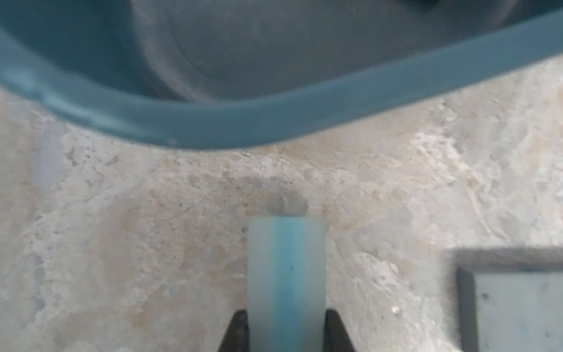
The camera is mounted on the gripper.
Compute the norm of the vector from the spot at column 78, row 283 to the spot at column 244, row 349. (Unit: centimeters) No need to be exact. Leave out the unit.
6
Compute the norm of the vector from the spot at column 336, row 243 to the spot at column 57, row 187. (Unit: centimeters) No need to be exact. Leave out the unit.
9
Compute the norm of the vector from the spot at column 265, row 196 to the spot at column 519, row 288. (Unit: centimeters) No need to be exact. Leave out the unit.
8
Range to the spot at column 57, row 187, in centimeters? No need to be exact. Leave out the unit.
11
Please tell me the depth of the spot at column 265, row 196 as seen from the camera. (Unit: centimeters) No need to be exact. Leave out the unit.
11
